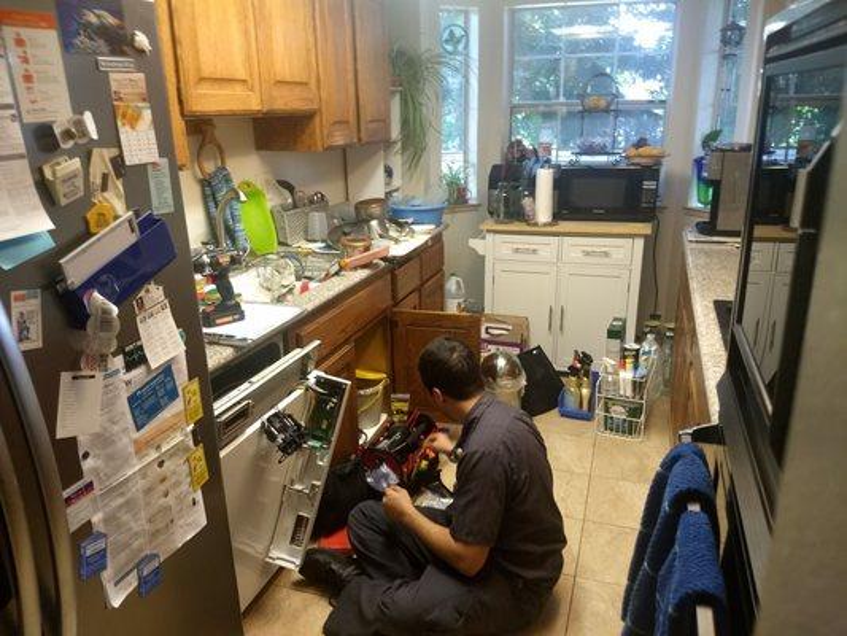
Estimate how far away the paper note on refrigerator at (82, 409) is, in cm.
103.9
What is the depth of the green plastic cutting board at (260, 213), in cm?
274.6
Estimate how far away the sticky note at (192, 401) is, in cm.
134.6
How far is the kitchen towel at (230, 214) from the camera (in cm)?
252.1
